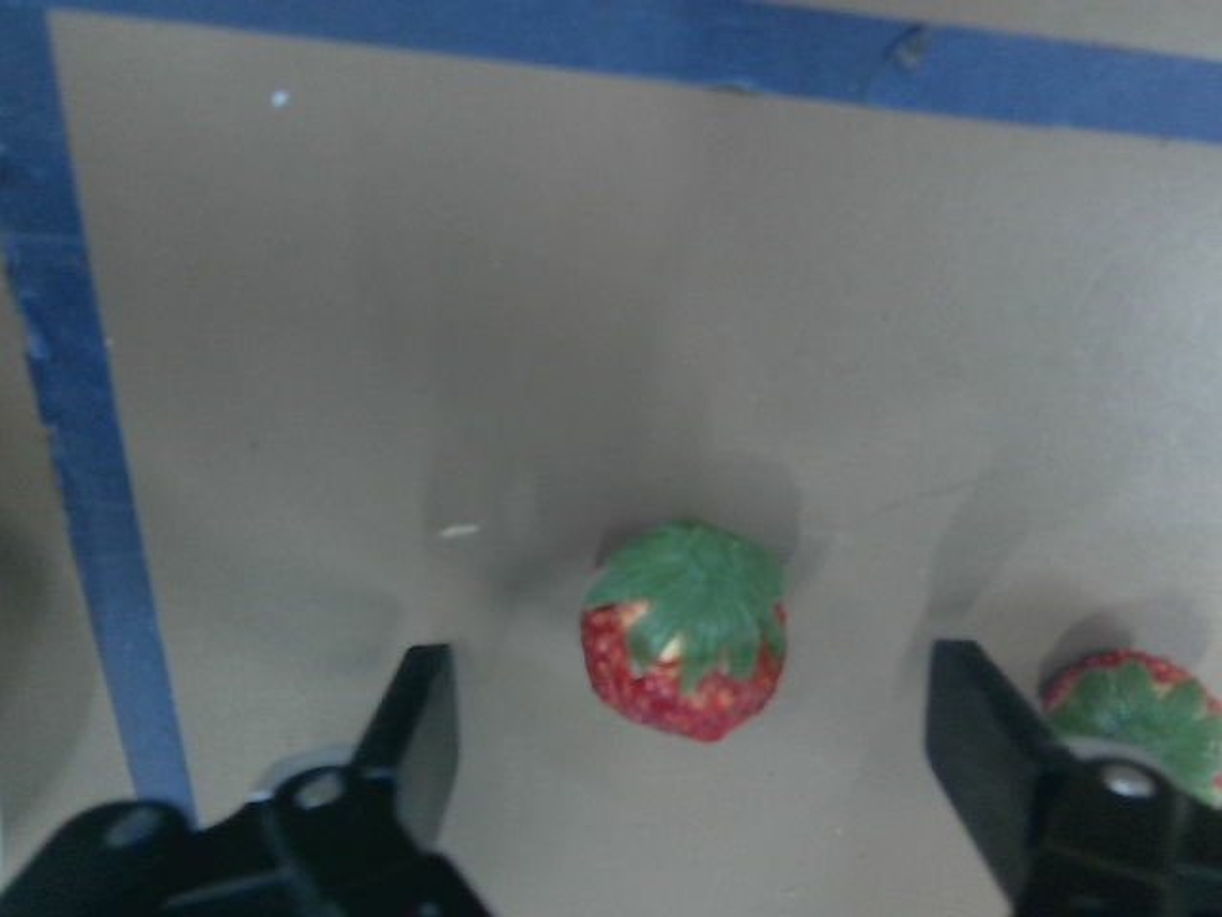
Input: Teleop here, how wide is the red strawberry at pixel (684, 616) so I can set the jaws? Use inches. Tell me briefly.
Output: About 1.3 in across.
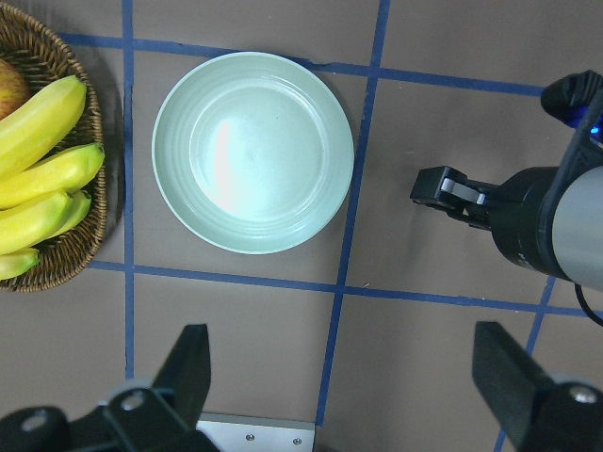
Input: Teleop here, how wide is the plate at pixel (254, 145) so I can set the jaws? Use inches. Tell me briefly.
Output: About 7.7 in across.
